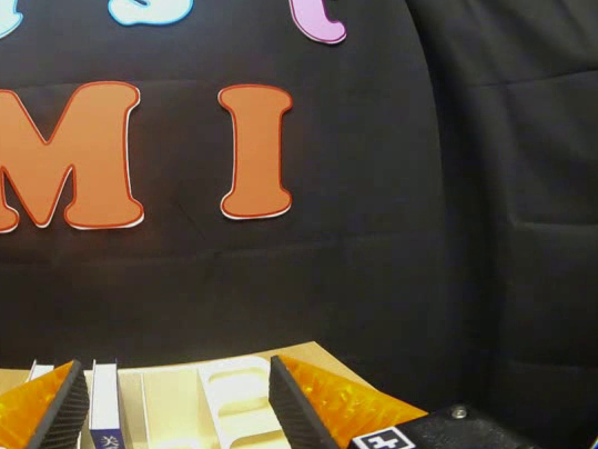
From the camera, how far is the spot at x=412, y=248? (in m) About 0.914 meters
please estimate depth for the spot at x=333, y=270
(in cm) About 83.1 centimeters
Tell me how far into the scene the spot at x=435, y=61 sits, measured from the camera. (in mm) About 765 millimeters
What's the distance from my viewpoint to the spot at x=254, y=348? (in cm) About 80.4 centimeters
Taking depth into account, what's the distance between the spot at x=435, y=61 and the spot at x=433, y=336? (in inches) About 31.4 inches
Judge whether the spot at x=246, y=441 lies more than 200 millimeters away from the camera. Yes
